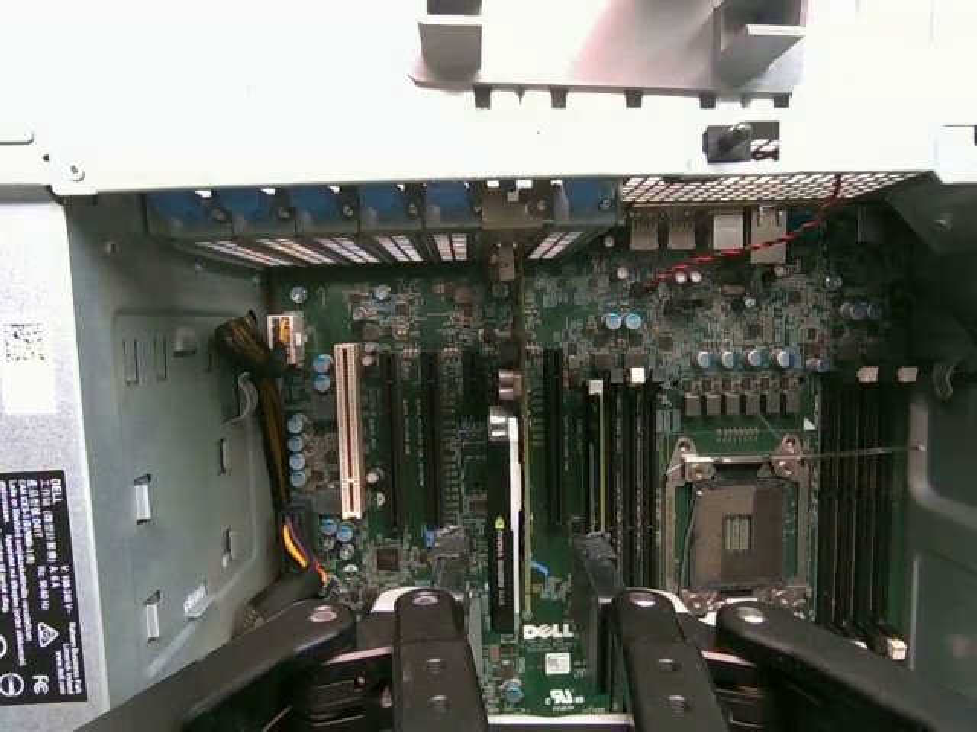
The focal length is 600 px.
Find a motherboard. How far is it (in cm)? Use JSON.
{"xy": [499, 410], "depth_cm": 24.7}
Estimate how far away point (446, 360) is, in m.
0.304
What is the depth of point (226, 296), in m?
0.255
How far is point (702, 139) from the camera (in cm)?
15.1
